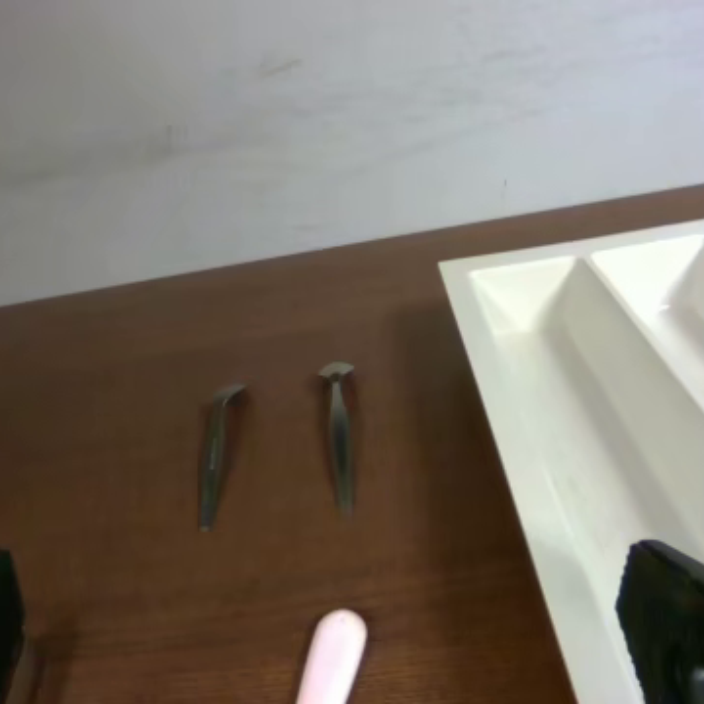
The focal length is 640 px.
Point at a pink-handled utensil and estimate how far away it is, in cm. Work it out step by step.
Location: (337, 644)
Edges: (310, 653), (356, 664)
Apparent size = sqrt((356 - 310)^2 + (664 - 653)^2) = 47 px
Physical size ≈ 1.9 cm
Depth = focal length * physical size / apparent size = 640 * 1.9 / 47 = 25.9 cm
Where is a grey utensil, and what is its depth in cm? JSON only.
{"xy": [216, 433], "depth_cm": 39.9}
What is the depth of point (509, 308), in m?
0.43
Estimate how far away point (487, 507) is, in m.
0.31
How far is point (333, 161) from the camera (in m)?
0.58
